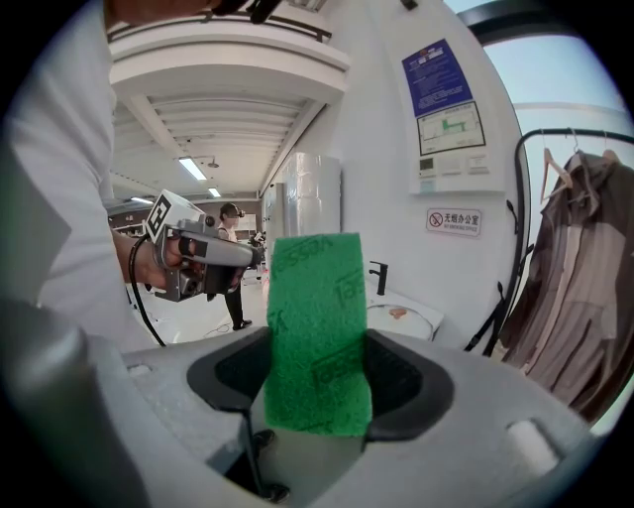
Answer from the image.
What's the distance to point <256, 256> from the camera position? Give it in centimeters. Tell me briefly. That's 18.0 centimeters.
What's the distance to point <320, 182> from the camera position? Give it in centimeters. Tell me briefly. I'd say 109.0 centimeters.
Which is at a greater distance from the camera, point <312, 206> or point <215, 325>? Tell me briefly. I think point <215, 325>.
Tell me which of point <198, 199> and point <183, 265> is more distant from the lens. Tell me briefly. Point <198, 199> lies farther out.
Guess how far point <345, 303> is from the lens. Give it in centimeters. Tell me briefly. That's 9.5 centimeters.
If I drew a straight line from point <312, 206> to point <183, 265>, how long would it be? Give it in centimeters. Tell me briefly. Somewhere around 101.2 centimeters.
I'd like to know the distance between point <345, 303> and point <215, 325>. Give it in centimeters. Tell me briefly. My estimate is 242.3 centimeters.
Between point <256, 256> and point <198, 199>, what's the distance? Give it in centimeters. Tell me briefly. Roughly 564.7 centimeters.
